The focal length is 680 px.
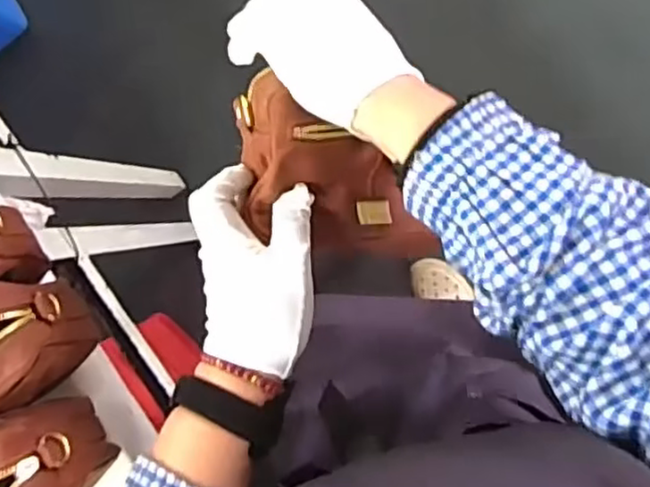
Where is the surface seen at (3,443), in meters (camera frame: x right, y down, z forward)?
(-0.203, 0.122, 0.424)

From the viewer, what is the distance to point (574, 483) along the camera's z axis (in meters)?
0.30

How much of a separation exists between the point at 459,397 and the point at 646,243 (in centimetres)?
20.2

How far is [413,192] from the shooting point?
1.262 feet

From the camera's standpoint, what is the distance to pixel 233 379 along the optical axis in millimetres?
430

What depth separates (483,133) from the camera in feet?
1.20

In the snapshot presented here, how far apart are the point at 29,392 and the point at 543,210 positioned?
343mm

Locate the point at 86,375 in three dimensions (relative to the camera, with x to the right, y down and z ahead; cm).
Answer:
(-19.2, 10.1, 53.8)

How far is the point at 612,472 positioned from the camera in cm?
30.1

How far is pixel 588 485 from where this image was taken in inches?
11.57

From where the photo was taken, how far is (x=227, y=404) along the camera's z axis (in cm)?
44.2

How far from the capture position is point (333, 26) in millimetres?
413

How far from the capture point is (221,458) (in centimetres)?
41.8

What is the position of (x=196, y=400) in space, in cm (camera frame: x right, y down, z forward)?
(-8.4, 9.6, 44.1)
